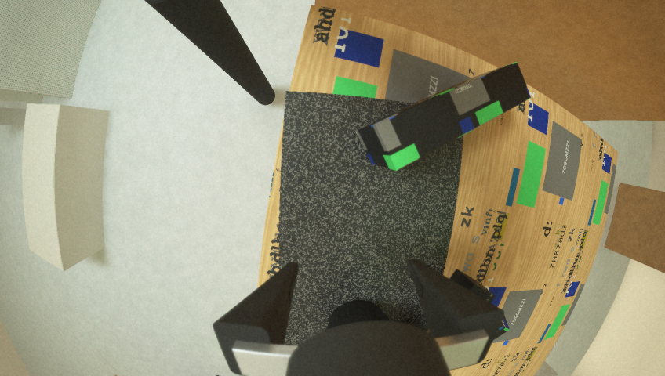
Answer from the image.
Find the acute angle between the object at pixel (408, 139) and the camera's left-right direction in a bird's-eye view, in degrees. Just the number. 27
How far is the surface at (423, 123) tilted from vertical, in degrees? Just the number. 90
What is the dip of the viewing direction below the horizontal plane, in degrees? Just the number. 79
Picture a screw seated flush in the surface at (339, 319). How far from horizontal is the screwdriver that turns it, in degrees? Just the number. 7
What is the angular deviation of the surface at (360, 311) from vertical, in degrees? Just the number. 7
